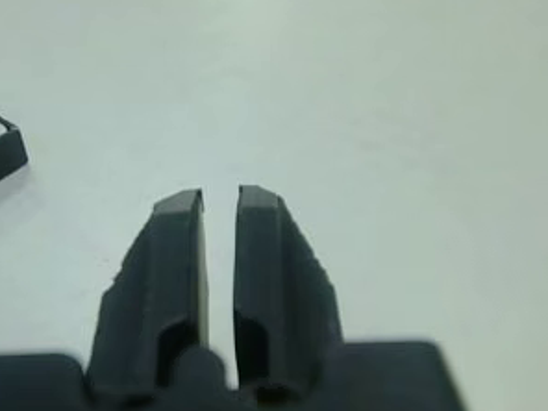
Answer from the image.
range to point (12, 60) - 33.6 cm
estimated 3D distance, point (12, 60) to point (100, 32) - 6.4 cm
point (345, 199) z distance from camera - 26.8 cm
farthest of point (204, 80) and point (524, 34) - Point (524, 34)
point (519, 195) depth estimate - 28.0 cm
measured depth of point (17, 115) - 29.5 cm
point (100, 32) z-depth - 37.0 cm
